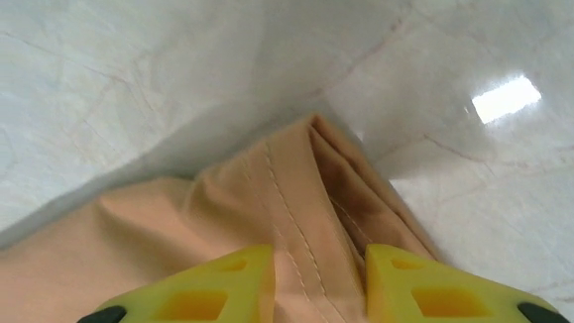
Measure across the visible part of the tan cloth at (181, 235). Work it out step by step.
True size ≈ 12.2 cm
Opposite edges: (34, 235), (424, 235)
Size in pixels = 424 - 34 = 390 px
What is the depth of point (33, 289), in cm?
12.9
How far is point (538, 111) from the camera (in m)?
0.092
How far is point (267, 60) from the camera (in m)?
0.093
